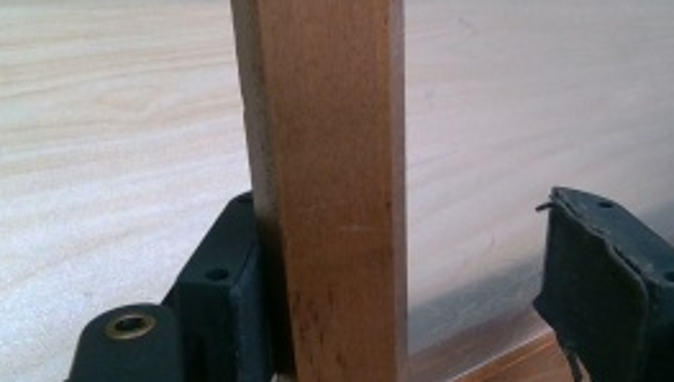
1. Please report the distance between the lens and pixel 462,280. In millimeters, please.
90
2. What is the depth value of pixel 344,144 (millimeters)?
68
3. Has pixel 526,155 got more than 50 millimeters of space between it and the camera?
Yes.
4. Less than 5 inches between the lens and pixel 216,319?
Yes.
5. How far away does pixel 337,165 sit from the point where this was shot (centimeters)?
6.8
